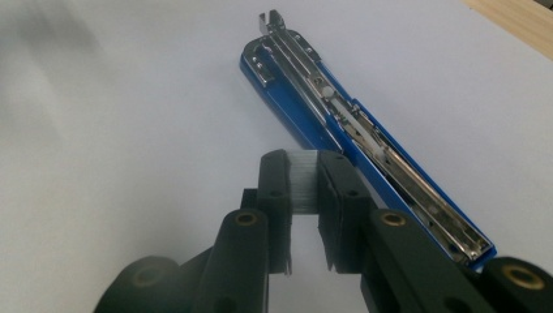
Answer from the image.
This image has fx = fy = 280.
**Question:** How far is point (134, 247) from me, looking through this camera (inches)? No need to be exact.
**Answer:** roughly 7 inches

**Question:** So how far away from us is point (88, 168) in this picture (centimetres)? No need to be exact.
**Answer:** roughly 20 centimetres

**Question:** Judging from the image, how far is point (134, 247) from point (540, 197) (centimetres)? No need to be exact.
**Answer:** roughly 26 centimetres

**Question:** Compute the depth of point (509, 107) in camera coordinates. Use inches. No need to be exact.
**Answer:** roughly 9 inches

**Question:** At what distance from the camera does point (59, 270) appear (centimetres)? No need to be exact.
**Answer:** roughly 17 centimetres

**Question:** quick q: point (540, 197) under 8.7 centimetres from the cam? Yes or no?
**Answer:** no

